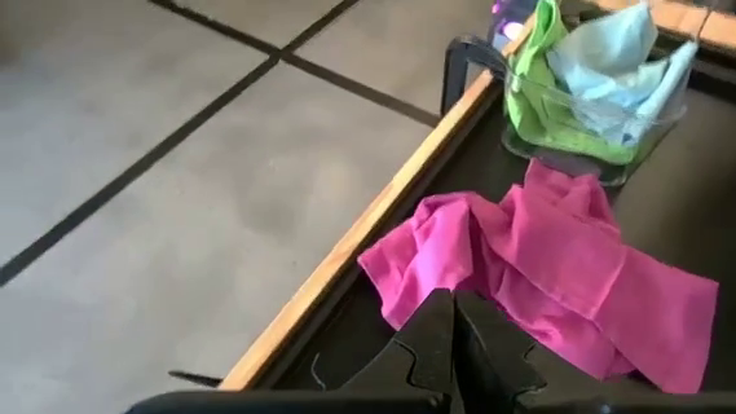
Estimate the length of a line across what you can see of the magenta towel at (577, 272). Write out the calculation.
Physical size ≈ 28.6 cm
Endpoints: (397, 227), (714, 306)
Size in pixels = sqrt((714 - 397)^2 + (306 - 227)^2) = 327 px
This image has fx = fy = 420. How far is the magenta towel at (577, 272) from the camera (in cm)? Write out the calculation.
Distance from the camera = focal length * physical size / size in pixels = 420 * 28.6 / 327 = 36.7 cm
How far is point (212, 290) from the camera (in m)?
1.345
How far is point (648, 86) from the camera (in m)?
0.438
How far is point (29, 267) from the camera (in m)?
1.394
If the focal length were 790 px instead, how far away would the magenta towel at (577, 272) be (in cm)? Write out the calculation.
Distance from the camera = focal length * physical size / size in pixels = 790 * 28.6 / 327 = 69.1 cm
